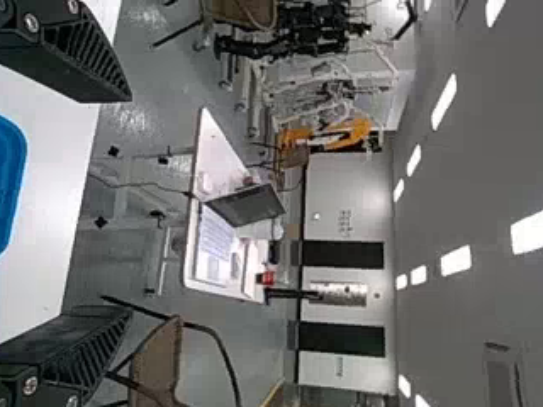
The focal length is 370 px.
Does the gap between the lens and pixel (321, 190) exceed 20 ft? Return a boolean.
true
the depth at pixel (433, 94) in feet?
20.5
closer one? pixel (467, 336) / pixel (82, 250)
pixel (82, 250)
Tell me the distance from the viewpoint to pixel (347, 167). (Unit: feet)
29.0
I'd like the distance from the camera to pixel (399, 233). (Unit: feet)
29.1
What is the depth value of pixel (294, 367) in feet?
30.1
